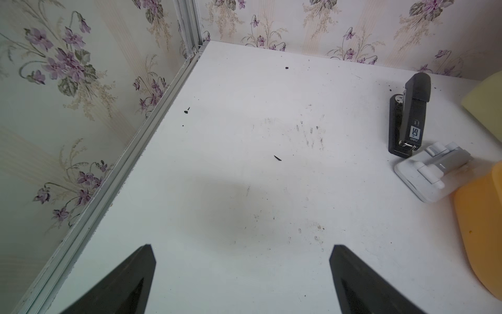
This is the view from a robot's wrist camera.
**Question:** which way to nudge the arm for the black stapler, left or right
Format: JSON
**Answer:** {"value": "right"}

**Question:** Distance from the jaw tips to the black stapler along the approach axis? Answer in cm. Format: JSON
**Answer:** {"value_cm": 24.3}

